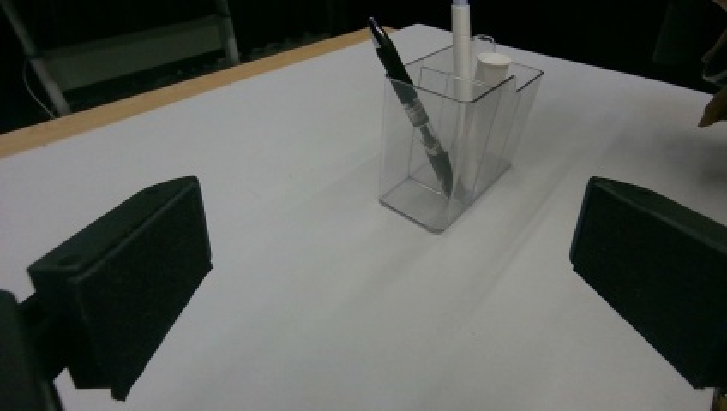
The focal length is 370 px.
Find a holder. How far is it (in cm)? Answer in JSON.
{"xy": [477, 112], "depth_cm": 21.8}
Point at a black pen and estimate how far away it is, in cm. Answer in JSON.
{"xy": [386, 53], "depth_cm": 22.2}
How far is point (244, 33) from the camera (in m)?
2.381
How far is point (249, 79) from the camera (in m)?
0.484
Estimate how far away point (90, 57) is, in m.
1.448
